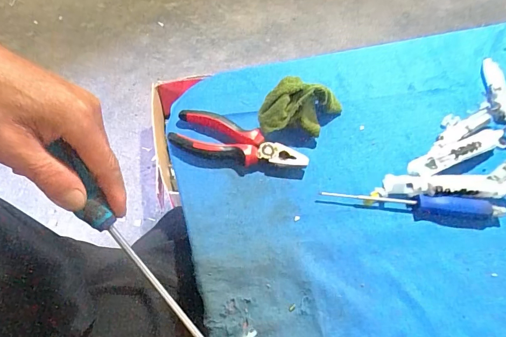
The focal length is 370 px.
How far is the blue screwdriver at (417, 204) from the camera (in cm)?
39.8
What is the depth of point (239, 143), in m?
0.419
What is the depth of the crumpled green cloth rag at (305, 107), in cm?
43.2
